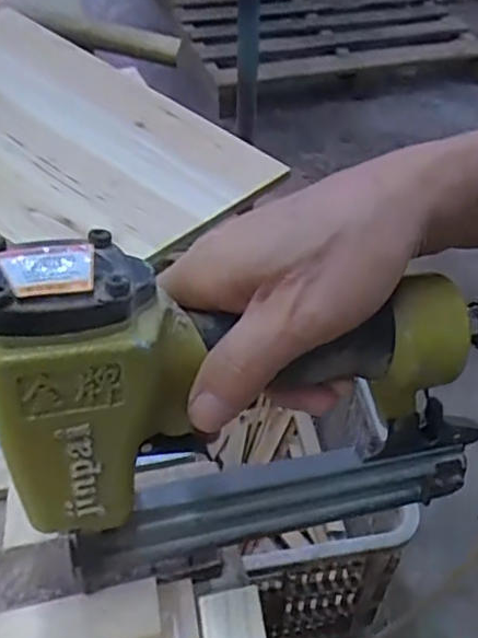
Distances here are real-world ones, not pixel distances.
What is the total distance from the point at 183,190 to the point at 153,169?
4.1 centimetres

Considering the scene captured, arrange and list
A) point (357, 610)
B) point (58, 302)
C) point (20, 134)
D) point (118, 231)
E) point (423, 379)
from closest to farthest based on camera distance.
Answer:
point (58, 302) < point (423, 379) < point (118, 231) < point (20, 134) < point (357, 610)

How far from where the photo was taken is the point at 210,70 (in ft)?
7.162

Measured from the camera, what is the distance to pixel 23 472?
238mm

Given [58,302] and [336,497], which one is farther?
[336,497]

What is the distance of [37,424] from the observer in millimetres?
224

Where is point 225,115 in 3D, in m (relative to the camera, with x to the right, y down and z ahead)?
(-0.037, -0.587, 1.997)

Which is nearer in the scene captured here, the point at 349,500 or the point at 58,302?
the point at 58,302

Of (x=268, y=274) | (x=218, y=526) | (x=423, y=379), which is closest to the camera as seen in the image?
(x=268, y=274)

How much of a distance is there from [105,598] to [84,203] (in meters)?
0.290

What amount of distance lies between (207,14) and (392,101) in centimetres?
69.3

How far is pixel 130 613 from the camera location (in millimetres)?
309

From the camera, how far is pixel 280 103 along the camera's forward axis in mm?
2190

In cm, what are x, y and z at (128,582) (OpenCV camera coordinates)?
(-5.4, 12.8, 32.1)

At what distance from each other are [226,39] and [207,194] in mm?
1830

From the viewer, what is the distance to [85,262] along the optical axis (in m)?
0.230

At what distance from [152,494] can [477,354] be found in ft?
3.736

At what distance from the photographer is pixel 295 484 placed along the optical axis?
32.3 centimetres

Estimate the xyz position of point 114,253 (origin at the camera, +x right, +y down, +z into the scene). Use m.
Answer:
(-0.045, -0.023, 0.246)

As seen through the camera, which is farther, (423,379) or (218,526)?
(218,526)

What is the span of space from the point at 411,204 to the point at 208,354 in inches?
3.62

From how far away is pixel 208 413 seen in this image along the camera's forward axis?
0.249 meters

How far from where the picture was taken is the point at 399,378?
0.281 meters
